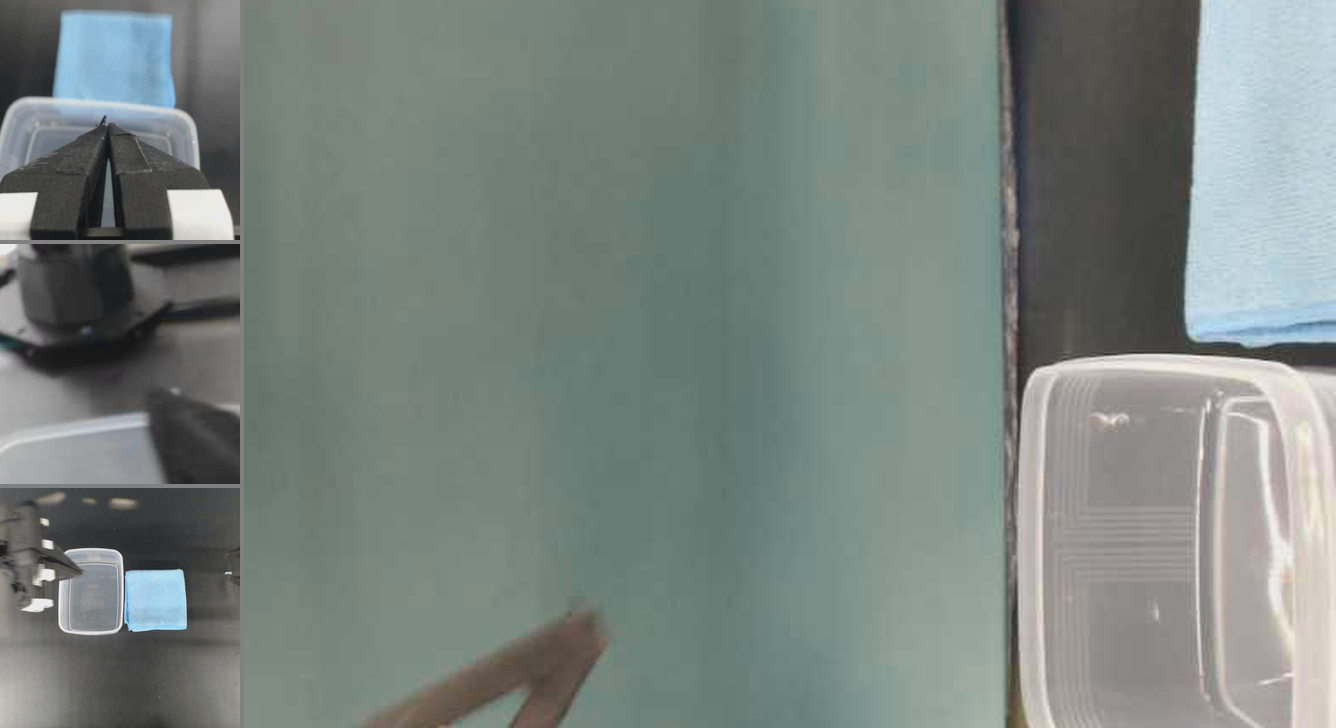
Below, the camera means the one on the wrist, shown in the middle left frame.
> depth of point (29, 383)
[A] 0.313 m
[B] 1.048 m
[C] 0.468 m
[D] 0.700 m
D
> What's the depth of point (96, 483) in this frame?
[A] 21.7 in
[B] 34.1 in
A
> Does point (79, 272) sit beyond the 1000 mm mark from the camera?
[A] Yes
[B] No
B
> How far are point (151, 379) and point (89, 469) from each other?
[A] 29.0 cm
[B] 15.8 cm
B
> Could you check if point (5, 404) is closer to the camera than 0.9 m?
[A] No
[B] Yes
B
